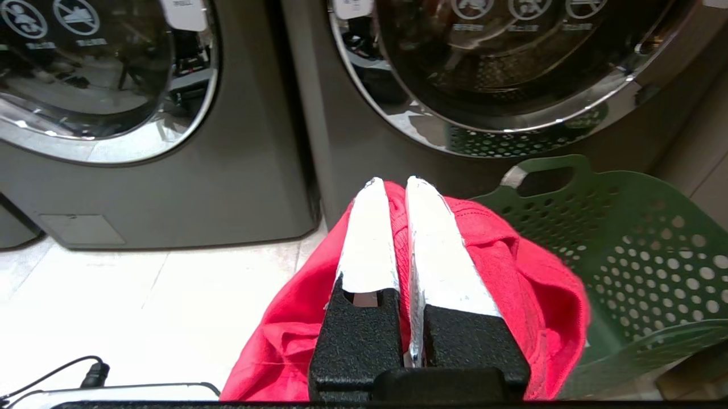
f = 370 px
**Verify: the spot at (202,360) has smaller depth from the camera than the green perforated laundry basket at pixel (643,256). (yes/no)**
No.

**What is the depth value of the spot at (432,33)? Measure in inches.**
21 inches.

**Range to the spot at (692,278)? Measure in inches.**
22 inches.

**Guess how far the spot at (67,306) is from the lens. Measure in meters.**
0.84 meters.

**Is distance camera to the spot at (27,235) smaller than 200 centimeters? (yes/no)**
Yes.

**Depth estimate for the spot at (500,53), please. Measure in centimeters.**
54 centimeters.

